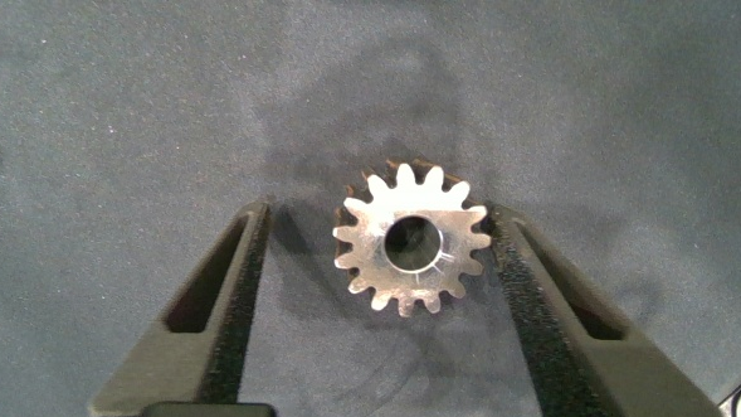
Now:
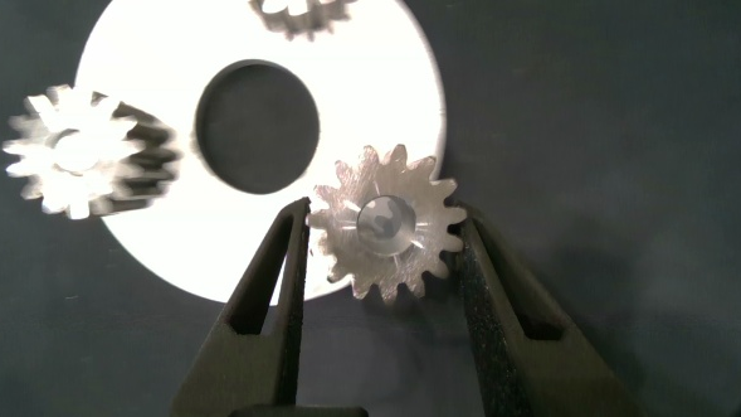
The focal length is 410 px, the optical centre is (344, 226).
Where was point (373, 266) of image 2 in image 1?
moved
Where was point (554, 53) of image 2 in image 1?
out of view
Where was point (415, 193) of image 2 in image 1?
moved
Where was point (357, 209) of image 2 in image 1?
moved
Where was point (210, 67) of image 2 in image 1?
out of view
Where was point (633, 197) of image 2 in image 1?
out of view
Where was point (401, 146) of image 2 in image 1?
moved
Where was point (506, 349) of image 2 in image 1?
on the gripper
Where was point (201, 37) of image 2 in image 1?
out of view
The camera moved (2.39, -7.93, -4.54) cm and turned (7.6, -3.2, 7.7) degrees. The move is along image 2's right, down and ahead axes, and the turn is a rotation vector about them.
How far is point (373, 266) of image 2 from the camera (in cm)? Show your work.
Match in image 1: it moved, so can't triangulate
Depth by eye ~ 10.9 cm
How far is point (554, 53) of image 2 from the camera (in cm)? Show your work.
Match in image 1: out of view, so can't triangulate
Depth by eye ~ 16.0 cm
